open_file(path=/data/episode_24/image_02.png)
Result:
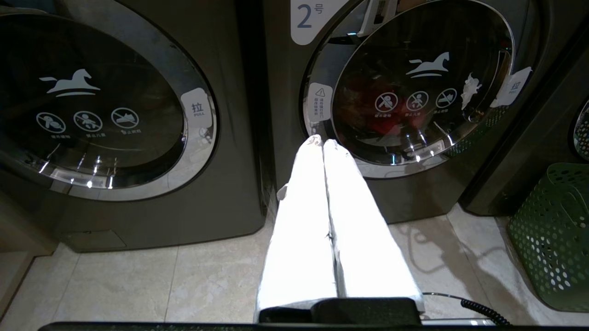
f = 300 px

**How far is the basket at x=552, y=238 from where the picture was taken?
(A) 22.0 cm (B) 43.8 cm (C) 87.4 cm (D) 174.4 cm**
C

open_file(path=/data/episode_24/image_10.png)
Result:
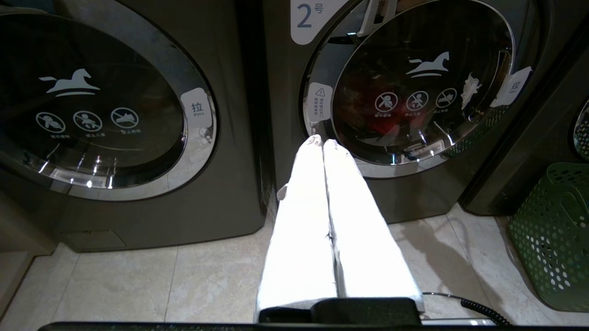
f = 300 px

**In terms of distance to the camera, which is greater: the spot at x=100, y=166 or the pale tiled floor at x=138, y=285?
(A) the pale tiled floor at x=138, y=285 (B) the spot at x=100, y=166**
A

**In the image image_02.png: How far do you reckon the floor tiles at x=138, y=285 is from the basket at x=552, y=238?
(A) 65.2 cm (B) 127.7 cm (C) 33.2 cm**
B

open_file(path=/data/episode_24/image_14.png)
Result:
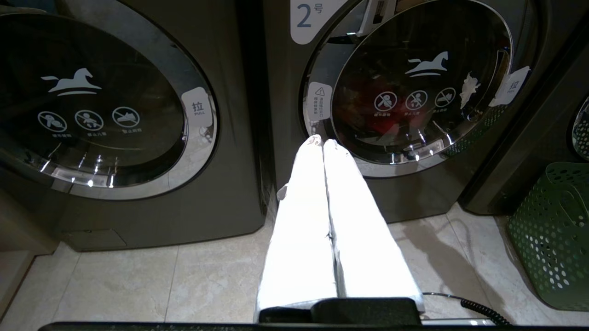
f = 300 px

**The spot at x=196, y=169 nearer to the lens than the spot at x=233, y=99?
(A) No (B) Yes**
A

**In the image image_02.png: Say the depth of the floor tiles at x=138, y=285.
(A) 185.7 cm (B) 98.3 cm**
B

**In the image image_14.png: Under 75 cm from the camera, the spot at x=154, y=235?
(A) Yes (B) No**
B

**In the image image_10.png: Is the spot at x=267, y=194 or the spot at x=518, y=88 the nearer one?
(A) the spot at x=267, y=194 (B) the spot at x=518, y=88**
B

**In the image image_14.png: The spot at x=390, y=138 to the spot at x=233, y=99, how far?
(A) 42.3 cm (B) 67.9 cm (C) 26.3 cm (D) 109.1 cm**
A

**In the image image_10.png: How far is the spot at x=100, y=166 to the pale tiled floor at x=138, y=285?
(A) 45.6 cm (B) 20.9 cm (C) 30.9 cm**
A

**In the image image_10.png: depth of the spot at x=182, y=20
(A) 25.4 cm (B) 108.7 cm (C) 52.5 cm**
C

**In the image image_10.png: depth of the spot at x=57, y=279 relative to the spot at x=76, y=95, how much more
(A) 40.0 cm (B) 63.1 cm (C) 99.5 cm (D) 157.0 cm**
A

